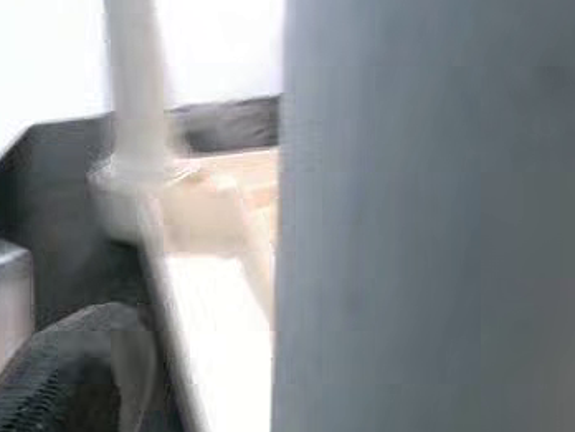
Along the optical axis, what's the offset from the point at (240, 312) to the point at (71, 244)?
~8.9 centimeters.
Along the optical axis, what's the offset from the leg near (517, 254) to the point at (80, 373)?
~2.0 centimeters.
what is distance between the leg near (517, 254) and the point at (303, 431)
~2.6 centimeters.
